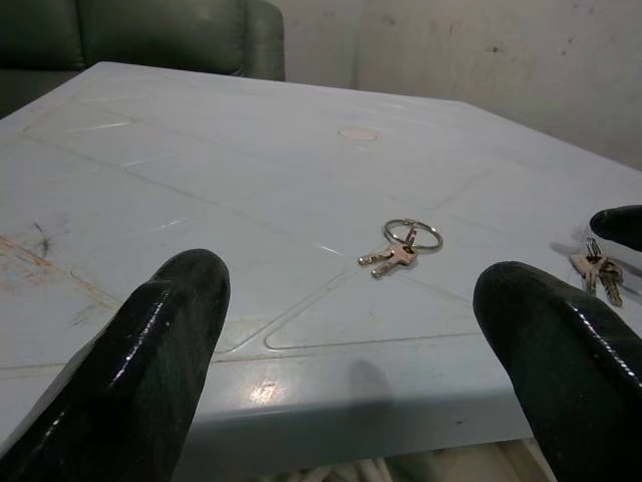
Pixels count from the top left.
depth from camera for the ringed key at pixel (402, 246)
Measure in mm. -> 265 mm
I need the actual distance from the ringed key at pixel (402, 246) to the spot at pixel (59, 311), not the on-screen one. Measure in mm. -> 194 mm
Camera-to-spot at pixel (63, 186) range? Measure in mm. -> 291 mm
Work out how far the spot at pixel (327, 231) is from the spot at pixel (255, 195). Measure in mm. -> 74 mm
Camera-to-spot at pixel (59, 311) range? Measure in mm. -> 184 mm
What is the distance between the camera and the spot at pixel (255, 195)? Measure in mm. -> 318 mm
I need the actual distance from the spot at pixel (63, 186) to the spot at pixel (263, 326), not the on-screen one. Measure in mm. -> 206 mm
